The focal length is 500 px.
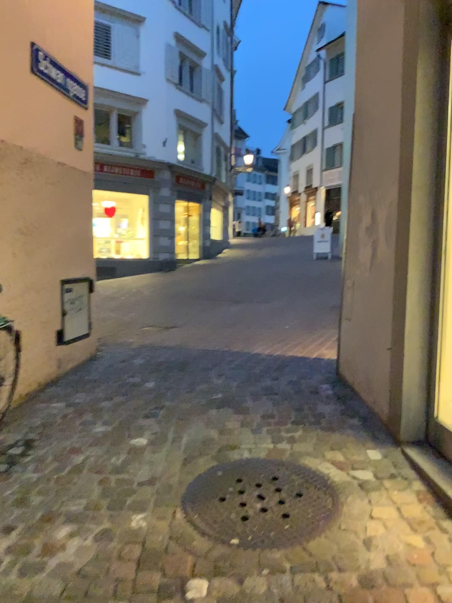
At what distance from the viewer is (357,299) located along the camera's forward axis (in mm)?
3342

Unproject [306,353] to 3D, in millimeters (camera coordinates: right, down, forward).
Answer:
(723, 522, 4488)

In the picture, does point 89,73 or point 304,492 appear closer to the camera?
point 304,492

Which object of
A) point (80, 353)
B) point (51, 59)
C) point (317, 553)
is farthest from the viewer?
point (80, 353)

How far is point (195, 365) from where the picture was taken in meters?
4.33

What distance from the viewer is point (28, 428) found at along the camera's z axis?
298 centimetres

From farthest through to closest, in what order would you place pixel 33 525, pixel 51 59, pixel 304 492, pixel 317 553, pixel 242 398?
pixel 51 59 > pixel 242 398 > pixel 304 492 > pixel 33 525 > pixel 317 553

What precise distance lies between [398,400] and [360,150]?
1558mm

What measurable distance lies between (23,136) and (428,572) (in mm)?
3408

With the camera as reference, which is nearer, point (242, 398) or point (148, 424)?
point (148, 424)

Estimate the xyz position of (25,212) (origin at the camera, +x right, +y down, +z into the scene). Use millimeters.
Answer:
(-1393, -579, 3516)

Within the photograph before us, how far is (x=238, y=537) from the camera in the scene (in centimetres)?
199

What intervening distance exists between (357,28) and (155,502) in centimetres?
290

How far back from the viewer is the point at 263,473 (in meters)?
2.48

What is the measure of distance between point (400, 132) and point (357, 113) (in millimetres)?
533

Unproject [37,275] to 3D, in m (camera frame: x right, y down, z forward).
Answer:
(-1.38, -0.14, 3.71)

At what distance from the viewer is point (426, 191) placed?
254 centimetres

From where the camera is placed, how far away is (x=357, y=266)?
3307mm

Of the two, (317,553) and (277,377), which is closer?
(317,553)

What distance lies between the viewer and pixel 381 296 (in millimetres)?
3004

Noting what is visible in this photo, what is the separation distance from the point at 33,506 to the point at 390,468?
5.49ft

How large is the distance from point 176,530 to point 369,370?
1.65 m

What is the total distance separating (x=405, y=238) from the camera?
2611 millimetres
